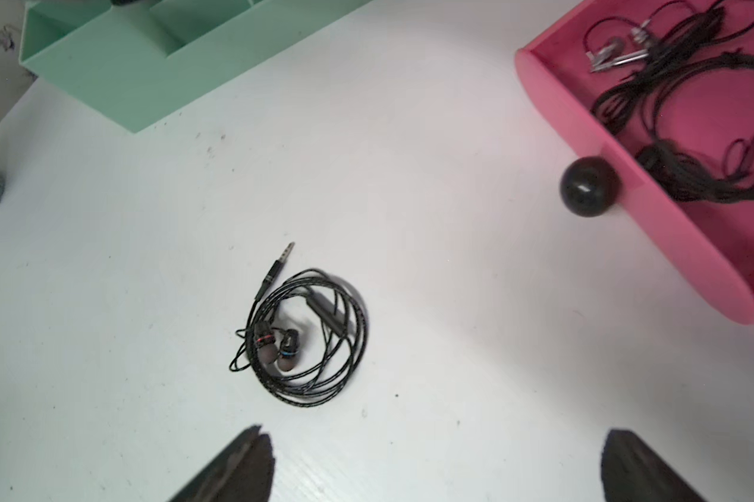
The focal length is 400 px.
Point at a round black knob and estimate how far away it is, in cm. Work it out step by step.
Pixel: (589, 185)
Edge pixels: (570, 166), (608, 207)
Apparent size = sqrt((608 - 570)**2 + (207 - 166)**2) = 56 px
Real size ~ 2.8 cm
Distance = focal length * real size / apparent size = 400 * 2.8 / 56 = 20.0 cm
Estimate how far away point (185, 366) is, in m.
0.270
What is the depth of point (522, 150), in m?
0.259
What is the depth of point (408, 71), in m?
0.306
